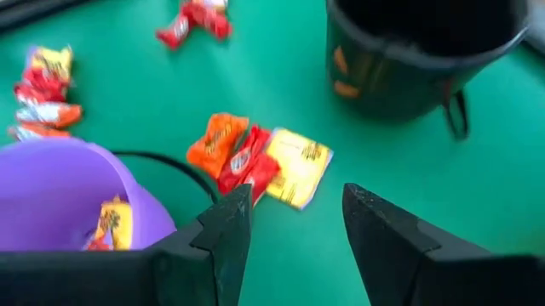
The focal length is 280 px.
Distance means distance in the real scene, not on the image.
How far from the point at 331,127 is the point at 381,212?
0.278 metres

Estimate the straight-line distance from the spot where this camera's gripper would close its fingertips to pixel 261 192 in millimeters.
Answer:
199

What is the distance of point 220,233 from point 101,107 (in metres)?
0.401

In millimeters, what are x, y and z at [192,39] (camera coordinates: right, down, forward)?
(-123, -175, 431)

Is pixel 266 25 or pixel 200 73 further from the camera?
pixel 266 25

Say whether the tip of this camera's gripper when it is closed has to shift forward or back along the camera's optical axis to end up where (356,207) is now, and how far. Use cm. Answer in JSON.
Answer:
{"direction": "back", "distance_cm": 1.8}

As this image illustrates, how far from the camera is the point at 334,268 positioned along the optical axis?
28.1cm

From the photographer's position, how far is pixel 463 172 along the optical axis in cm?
31.2

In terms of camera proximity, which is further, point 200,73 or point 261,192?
point 200,73

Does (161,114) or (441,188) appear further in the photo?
(161,114)

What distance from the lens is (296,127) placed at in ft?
1.154

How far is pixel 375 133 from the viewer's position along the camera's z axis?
0.340 m

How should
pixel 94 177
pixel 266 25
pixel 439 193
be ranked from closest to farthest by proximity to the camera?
pixel 94 177, pixel 439 193, pixel 266 25

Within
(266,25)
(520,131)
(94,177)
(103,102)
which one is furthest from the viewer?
(266,25)

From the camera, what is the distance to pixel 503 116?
0.339 metres

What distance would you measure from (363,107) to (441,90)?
0.270 feet

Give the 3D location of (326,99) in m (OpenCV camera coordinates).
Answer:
(0.073, -0.068, 0.367)

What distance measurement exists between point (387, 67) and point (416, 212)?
0.163 metres

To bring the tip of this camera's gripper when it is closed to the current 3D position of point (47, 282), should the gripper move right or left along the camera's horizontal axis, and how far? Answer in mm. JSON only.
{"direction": "left", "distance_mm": 39}

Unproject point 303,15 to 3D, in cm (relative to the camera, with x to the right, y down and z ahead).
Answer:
(5.1, -21.5, 43.6)

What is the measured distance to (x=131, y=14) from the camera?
466 millimetres

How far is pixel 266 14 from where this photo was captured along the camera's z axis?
0.444 metres

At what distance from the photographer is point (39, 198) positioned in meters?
0.253

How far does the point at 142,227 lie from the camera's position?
18.2 cm

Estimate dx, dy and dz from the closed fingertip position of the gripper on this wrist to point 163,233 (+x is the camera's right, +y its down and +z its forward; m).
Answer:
(-0.100, 0.050, 0.121)

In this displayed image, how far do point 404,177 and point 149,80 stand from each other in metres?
0.367

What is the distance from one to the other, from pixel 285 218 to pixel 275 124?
0.120 meters
